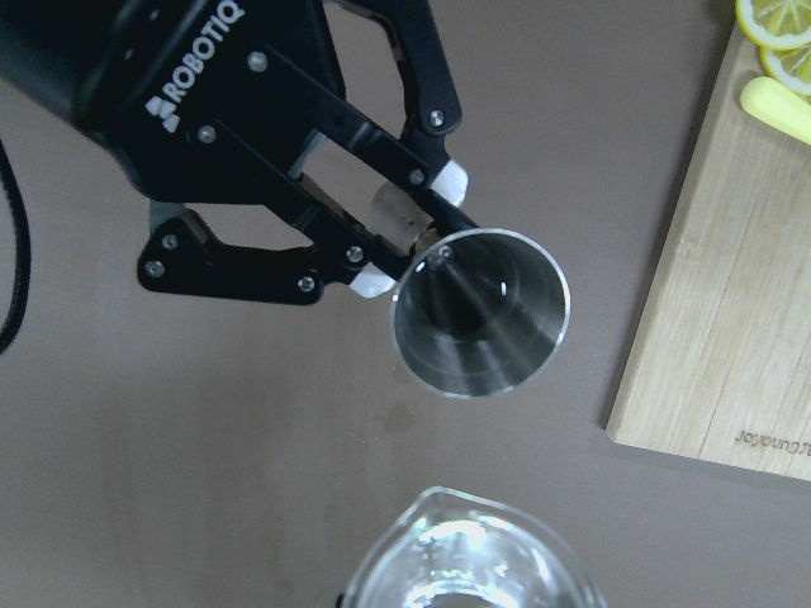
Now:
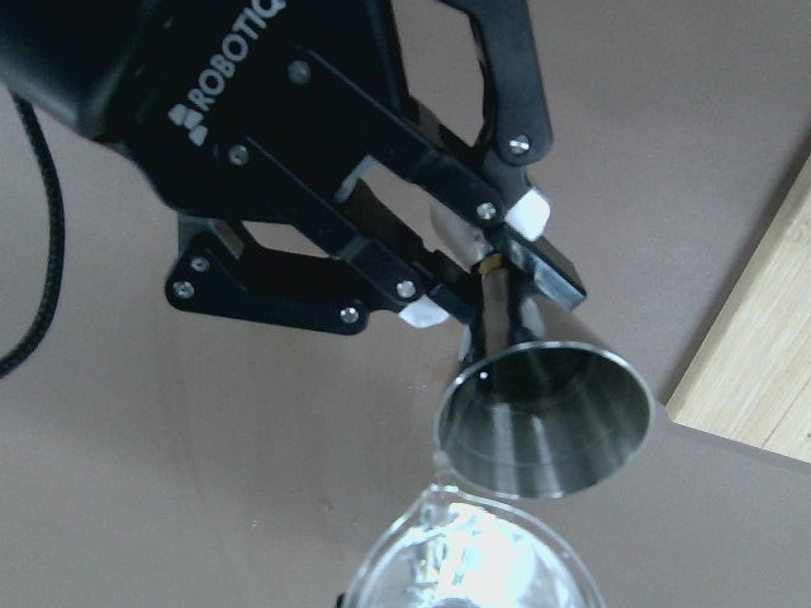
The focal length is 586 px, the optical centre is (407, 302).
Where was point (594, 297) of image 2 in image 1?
hidden
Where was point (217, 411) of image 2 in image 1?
[165, 492]
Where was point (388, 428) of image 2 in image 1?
[345, 489]
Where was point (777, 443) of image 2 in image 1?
[710, 452]
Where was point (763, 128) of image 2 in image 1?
[641, 168]
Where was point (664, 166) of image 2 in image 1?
[567, 206]
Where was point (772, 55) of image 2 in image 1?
[637, 108]
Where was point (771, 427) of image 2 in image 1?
[702, 436]
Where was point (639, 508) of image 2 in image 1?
[599, 542]
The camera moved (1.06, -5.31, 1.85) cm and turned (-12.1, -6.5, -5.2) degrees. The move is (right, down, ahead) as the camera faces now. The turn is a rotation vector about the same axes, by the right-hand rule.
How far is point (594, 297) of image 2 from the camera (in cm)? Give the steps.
In image 1: hidden, so can't triangulate
Depth: about 37.7 cm
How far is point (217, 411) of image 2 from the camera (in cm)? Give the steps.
In image 1: (165, 492)
Lens distortion: small
Without the rotation = (165, 492) rotated by (12.1, 6.5, 5.2) degrees = (238, 340)
Disparity in y = 340 - 411 = -71 px
Pixels from centre = 340 - 302 = 38 px
Depth = (focal length * move down - pixels from centre * move ahead) / disparity = (586 * (-5.31) - 38 * 1.85) / (-71) = (-3111.66 - 70.3) / (-71) = -3181.96 / (-71) = 44.8 cm
